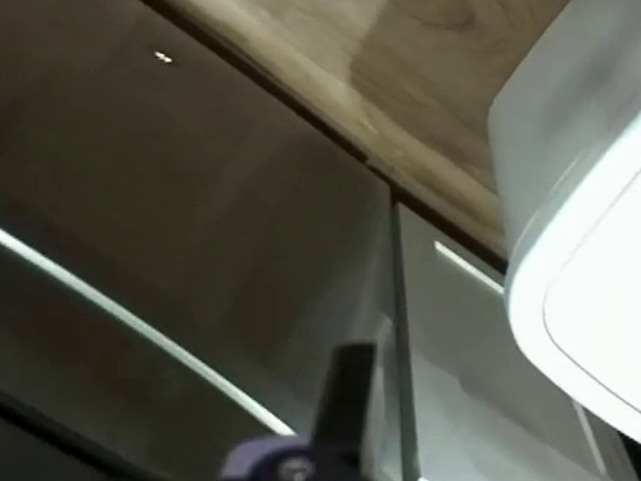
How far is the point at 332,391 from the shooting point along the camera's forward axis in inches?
5.48

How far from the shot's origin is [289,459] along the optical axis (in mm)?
117

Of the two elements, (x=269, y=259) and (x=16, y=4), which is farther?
(x=16, y=4)

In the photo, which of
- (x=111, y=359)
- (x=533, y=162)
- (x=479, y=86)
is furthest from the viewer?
(x=479, y=86)

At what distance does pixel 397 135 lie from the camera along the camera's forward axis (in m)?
1.294

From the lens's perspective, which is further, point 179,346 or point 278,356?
point 278,356

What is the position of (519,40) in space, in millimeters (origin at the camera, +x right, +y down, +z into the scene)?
(266, -267, 1246)

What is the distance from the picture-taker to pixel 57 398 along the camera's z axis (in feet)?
1.576

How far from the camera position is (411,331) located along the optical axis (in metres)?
0.878

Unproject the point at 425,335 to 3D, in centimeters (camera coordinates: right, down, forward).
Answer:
(10.1, 9.1, 89.5)

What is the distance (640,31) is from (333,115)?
1.675 feet

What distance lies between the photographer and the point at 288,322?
0.725 m

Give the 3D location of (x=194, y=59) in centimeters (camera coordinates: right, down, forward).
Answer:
(-13.4, -19.8, 108.5)

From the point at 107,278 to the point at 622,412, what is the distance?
426 millimetres

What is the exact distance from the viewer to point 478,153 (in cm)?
129.8

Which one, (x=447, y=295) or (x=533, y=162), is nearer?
(x=533, y=162)

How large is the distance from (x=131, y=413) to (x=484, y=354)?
0.510 m

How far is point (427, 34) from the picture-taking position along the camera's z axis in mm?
1248

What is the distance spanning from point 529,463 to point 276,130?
473 mm

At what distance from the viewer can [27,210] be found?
642 mm

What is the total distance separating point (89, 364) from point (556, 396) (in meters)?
0.577

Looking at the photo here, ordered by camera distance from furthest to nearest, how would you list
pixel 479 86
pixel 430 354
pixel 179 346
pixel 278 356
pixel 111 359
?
pixel 479 86 > pixel 430 354 > pixel 278 356 > pixel 179 346 > pixel 111 359

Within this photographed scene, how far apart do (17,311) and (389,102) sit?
2.708ft
